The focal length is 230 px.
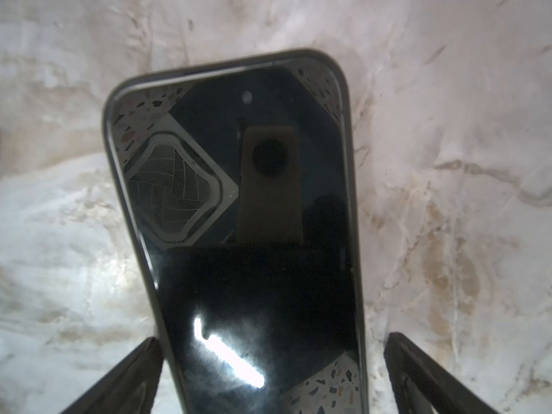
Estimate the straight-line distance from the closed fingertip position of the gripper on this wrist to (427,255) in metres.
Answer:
0.072

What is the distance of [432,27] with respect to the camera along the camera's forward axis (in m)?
0.080

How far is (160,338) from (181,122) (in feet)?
0.249

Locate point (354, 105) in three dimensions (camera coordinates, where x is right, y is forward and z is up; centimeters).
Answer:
(2.7, 8.3, 3.3)

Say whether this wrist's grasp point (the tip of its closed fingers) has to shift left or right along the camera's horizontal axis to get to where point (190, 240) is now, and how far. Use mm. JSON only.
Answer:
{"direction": "left", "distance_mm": 28}

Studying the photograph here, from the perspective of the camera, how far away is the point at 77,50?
0.078m

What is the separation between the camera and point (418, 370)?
71mm

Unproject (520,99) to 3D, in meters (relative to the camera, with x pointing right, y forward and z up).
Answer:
(0.085, 0.085, 0.035)

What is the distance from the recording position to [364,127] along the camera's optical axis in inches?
3.32

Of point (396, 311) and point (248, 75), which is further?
point (396, 311)

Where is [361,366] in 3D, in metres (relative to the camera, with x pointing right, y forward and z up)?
(0.034, 0.091, -0.060)

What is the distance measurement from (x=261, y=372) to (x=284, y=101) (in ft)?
0.307

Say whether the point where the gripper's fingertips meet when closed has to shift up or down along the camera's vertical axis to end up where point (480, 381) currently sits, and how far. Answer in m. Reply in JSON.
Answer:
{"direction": "down", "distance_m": 0.018}

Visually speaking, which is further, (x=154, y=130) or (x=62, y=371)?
(x=62, y=371)

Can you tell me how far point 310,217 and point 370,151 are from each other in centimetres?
3.1

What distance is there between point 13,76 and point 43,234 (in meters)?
0.051

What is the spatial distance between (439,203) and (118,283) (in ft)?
0.421

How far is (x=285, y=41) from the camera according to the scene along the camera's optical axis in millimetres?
79

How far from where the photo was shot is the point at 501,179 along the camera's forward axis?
0.089 meters

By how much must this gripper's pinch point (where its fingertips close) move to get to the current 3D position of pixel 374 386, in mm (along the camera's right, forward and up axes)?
(46, 10, -20)

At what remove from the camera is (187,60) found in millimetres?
79

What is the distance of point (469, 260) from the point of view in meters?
0.093

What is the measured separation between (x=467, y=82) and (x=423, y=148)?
2.4 centimetres

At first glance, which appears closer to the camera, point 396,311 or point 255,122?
point 255,122

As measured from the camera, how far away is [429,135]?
8.5 centimetres
